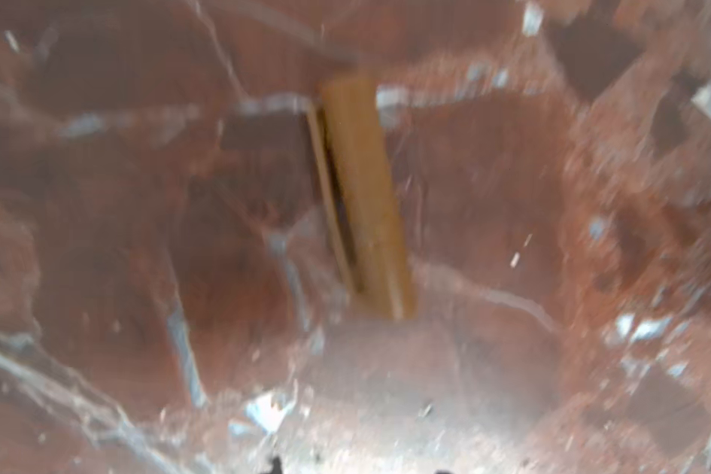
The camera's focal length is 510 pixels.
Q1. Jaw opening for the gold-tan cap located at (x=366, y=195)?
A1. 2.0 cm or so.

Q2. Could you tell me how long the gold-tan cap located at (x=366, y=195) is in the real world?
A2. 5.8 cm, roughly.

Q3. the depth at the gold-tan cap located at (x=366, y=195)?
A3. Depth: 12.3 cm.

